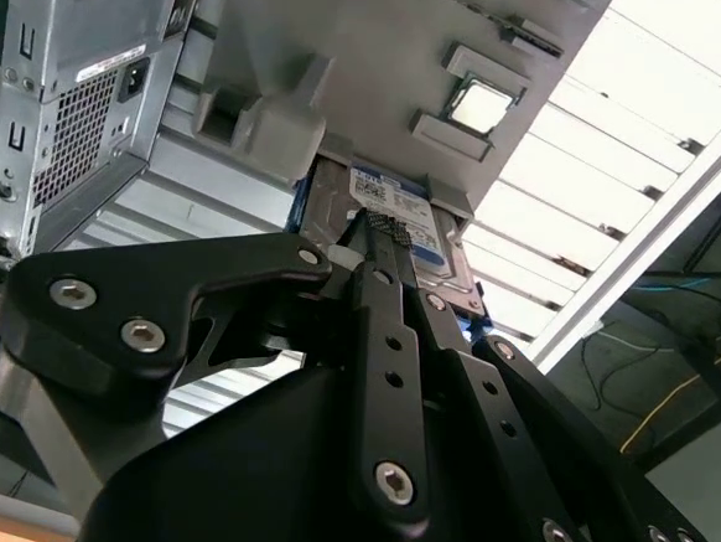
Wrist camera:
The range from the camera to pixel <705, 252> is 131.6 centimetres.
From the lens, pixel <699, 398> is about 163.6 centimetres away.
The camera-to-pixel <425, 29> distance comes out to 31.1 centimetres.
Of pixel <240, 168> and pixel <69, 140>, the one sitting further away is pixel <240, 168>.
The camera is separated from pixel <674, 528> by 8.3 centimetres.
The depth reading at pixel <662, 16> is 31.4 centimetres.
